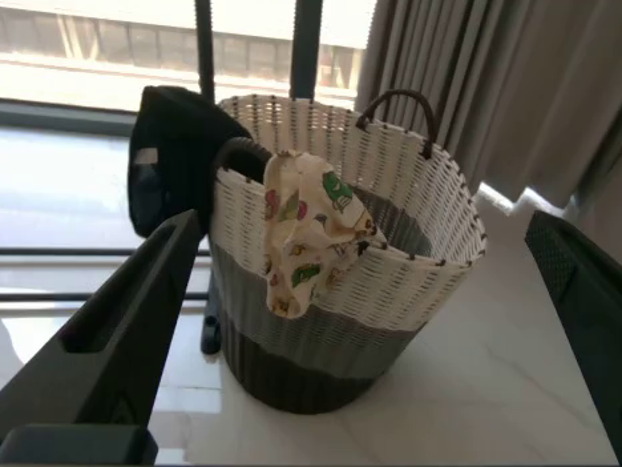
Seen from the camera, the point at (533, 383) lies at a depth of 86.0 cm.
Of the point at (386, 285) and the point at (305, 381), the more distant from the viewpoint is the point at (305, 381).
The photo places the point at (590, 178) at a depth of 123.7 cm.
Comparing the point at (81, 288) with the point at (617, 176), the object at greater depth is the point at (617, 176).
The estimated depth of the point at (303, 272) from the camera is 49.1 cm.
